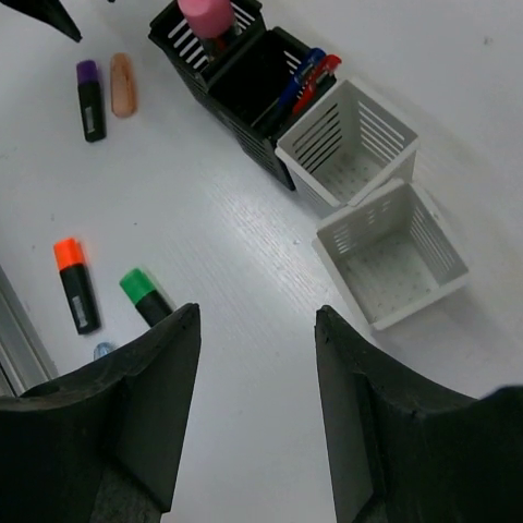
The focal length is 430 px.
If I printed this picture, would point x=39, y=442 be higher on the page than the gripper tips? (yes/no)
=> no
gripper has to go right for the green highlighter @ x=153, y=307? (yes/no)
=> no
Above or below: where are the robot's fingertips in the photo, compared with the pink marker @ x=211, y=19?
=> below
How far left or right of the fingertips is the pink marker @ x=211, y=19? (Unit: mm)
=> 49 mm to the left
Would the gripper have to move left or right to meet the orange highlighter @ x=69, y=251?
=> left
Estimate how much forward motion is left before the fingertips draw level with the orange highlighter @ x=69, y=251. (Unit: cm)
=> roughly 21.8 cm
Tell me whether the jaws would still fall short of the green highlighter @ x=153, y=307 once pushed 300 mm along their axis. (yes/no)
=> no
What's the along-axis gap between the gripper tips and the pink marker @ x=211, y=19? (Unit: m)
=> roughly 0.306 m
